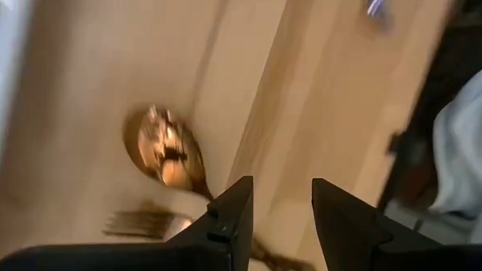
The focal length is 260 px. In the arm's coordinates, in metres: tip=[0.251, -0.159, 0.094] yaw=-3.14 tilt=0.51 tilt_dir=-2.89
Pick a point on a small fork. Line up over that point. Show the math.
Small fork: at (147, 223)
Going straight down, the gripper lands at: (207, 144)
Offset right in the image ≈ -0.048 m
Offset up in the image ≈ -0.055 m
Image right, in the arm's axes = (cos(yaw), sin(yaw)) = (cos(-3.14), sin(-3.14)) = (-1.000, -0.002)
Image up, in the arm's axes = (-sin(yaw), cos(yaw)) = (0.002, -1.000)
Move = offset right × image right + offset up × image up = -0.048 × (-1.000, -0.002) + (-0.055) × (0.002, -1.000) = (0.048, 0.055) m
Target = tip + move = (0.251, -0.159) + (0.048, 0.055) = (0.299, -0.104) m
Distance to move = √(0.048² + 0.055²) = 0.073 m
Already lined up (within 0.02 m)? 0.073 ≥ 0.02, so no
